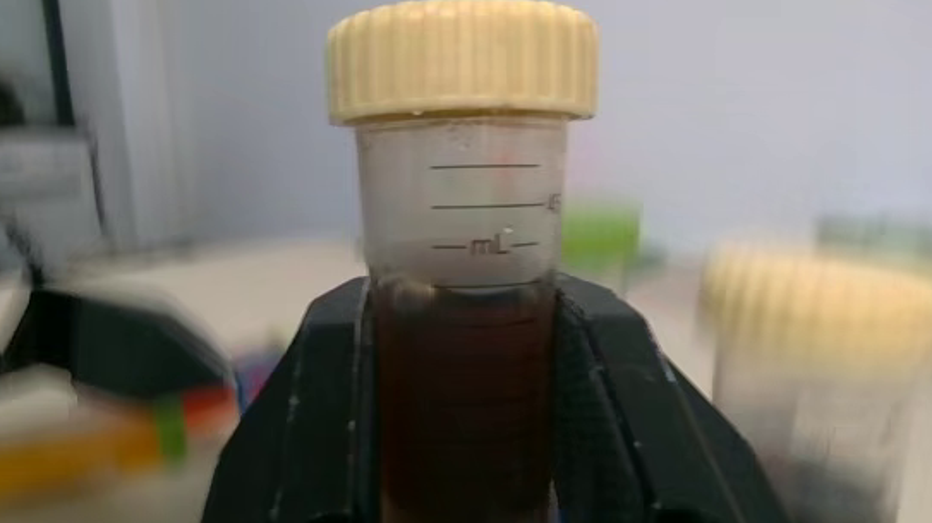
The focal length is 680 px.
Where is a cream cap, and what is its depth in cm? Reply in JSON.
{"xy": [459, 52], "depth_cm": 6.9}
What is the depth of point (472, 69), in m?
0.069
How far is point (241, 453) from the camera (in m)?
0.063
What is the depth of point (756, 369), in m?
0.102
